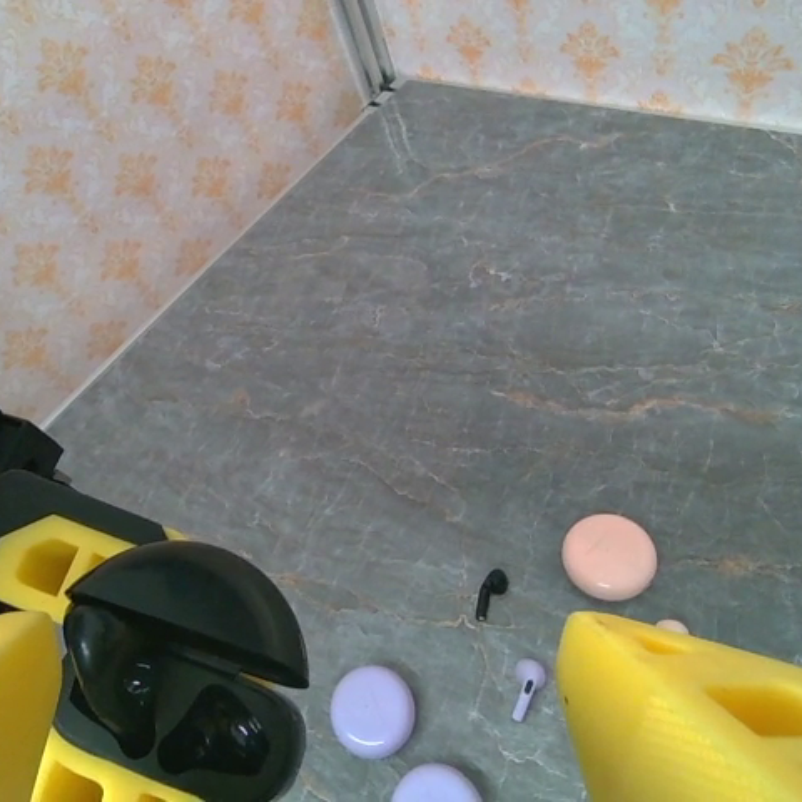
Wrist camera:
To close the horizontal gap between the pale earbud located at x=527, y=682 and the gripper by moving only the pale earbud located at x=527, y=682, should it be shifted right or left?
left
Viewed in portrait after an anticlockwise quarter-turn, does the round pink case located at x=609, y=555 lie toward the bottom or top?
top
